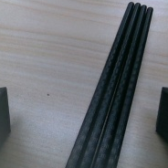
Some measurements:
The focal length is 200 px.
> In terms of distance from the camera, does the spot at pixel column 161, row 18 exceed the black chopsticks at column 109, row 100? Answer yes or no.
Yes
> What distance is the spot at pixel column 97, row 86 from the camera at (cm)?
About 12 centimeters
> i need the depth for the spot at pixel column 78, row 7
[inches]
About 6 inches
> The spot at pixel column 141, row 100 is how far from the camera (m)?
About 0.11 meters
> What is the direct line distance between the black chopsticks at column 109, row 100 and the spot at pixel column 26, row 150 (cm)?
About 5 centimeters
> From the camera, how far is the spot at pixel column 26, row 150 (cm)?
About 10 centimeters
